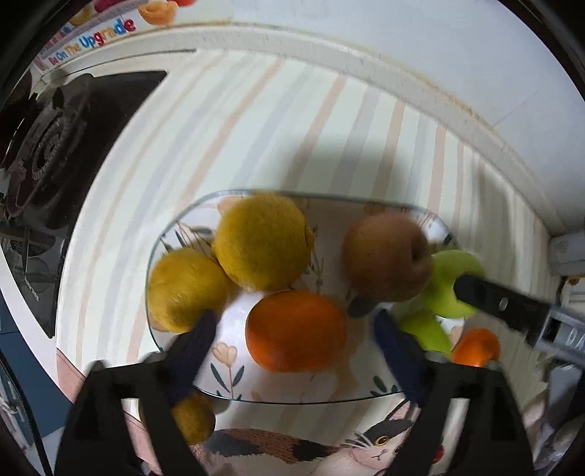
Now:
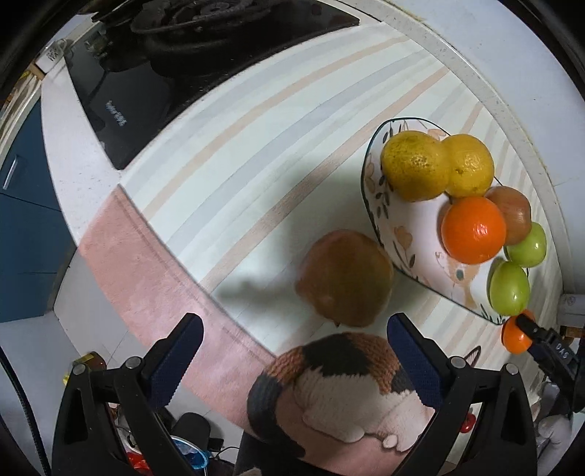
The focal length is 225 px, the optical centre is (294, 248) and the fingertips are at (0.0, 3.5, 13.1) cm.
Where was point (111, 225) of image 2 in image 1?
[66, 375]
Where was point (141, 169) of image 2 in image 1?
[61, 334]
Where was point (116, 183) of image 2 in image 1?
[55, 347]
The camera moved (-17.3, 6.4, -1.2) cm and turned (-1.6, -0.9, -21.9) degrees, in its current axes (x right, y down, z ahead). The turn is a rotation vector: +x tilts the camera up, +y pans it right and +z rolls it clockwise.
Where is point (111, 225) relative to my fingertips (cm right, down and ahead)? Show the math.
Same point in image 1: (66, 375)
Lens distortion: too large to triangulate
Depth by eye ~ 16.2 cm
Right of the camera ~ -17.6 cm
Down from the camera ~ -2.3 cm
From the fingertips = (right, down, depth) - fingertips = (-17.6, -2.3, 16.2) - (0.0, 3.5, 13.1) = (-17.6, -5.8, 3.1) cm
Between the fingers? no
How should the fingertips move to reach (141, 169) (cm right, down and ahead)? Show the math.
Same point in image 1: (61, 334)
Lens distortion: too large to triangulate
Depth by eye ~ 16.8 cm
Right of the camera ~ -14.6 cm
Down from the camera ~ -7.6 cm
From the fingertips = (right, down, depth) - fingertips = (-14.6, -7.6, 16.8) - (0.0, 3.5, 13.1) = (-14.6, -11.1, 3.7) cm
Between the fingers? no
